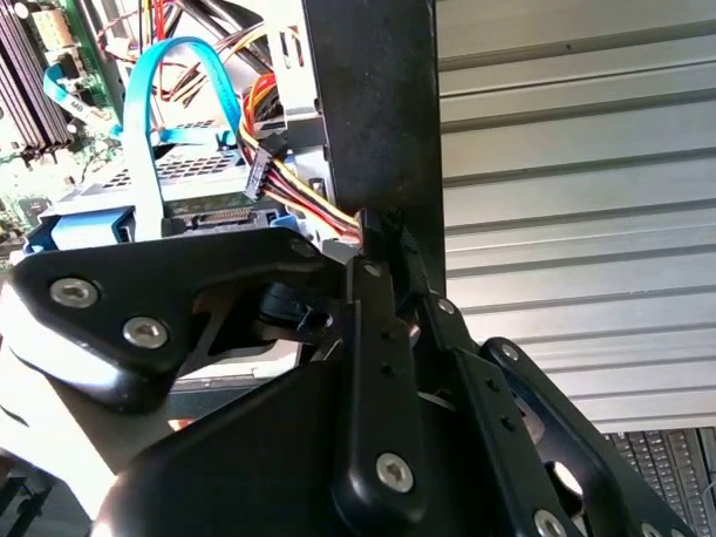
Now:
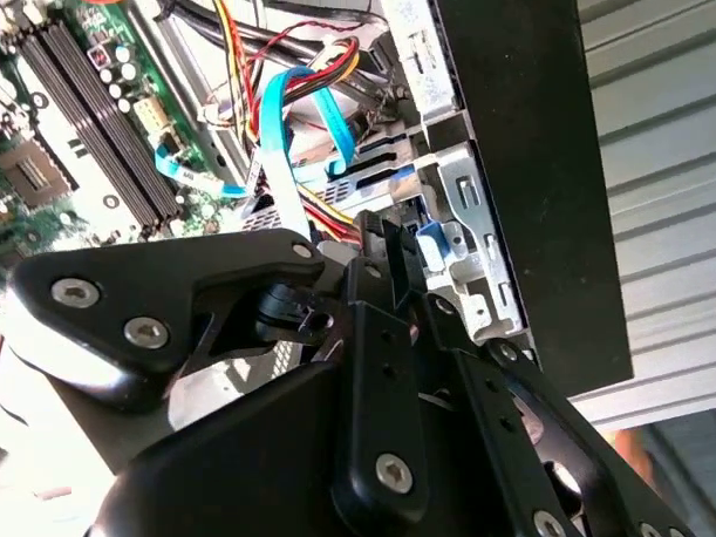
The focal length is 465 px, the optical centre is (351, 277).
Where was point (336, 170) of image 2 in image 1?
[229, 141]
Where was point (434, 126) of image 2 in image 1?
[295, 122]
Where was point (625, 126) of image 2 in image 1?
[523, 168]
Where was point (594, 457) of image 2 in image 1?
on the gripper
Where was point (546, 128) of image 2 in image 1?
[396, 152]
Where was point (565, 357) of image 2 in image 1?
hidden
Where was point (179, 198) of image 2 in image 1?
[71, 127]
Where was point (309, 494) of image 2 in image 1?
on the gripper
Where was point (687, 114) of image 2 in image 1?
[577, 171]
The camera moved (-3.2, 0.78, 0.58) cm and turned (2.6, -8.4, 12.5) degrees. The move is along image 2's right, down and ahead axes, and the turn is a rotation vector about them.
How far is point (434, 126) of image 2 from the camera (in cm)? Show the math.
In image 1: (295, 122)
Lens distortion: small
With the camera's turn undone = (295, 122) rotated by (-2.6, 8.4, -12.5) degrees = (334, 155)
Disparity in x = 334 - 434 = -100 px
Pixels from centre = 334 - 351 = -17 px
Depth = (focal length * move right - pixels from centre * move ahead) / disparity = (465 * (-3.2) - (-17) * 0.58) / (-100) = (-1488 - (-9.86)) / (-100) = -1478.14 / (-100) = 14.8 cm
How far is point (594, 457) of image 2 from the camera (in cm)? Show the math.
In image 1: it moves with the camera, so can't triangulate
Estimated depth ~ 9.5 cm
